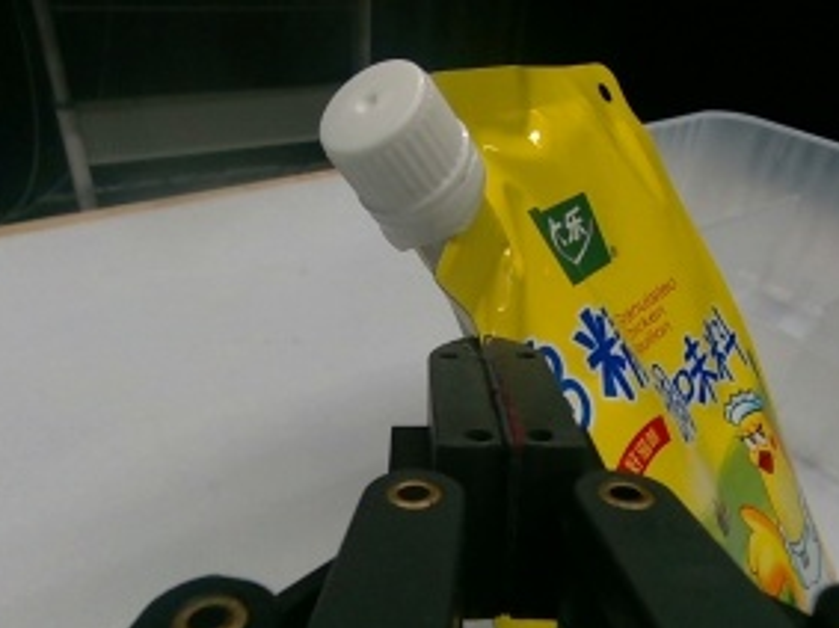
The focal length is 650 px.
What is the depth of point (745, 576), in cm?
5.8
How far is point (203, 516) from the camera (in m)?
0.23
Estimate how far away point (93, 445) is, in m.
0.26
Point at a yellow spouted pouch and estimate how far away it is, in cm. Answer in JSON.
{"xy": [517, 185], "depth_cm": 14.2}
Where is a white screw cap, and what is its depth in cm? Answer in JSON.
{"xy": [398, 146], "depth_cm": 11.5}
